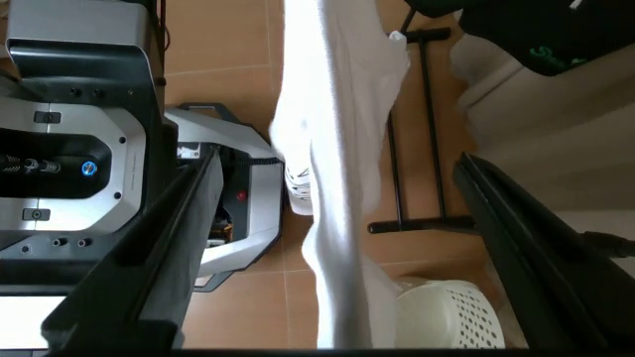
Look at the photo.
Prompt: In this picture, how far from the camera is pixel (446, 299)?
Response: 1133 mm

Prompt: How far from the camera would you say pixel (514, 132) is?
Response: 1014 mm

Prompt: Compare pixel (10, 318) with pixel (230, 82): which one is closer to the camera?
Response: Pixel (10, 318)

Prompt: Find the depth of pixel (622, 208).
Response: 676 mm

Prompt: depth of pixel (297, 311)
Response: 1219 mm

